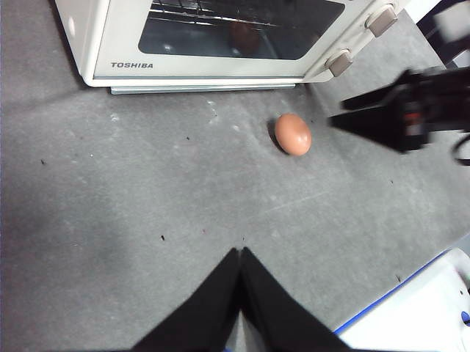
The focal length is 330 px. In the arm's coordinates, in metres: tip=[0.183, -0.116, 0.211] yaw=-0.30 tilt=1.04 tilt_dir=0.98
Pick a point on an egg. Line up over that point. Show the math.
Egg: pixel (293, 135)
Going straight down, the gripper lands at: (135, 341)
Offset right in the picture ≈ 0.153 m
Offset up in the picture ≈ 0.249 m
Picture right, in the arm's axes = (cos(yaw), sin(yaw)) = (cos(-0.30), sin(-0.30)) = (0.955, -0.296)
Picture up, in the arm's axes = (-sin(yaw), cos(yaw)) = (0.296, 0.955)
Move = offset right · picture right + offset up · picture up = 0.153 · (0.955, -0.296) + 0.249 · (0.296, 0.955) = (0.220, 0.193) m
Target = tip + move = (0.183, -0.116) + (0.220, 0.193) = (0.403, 0.077) m
Length of the move = √(0.220² + 0.193²) = 0.293 m
Already lined up (within 0.02 m)? 0.293 ≥ 0.02, so no
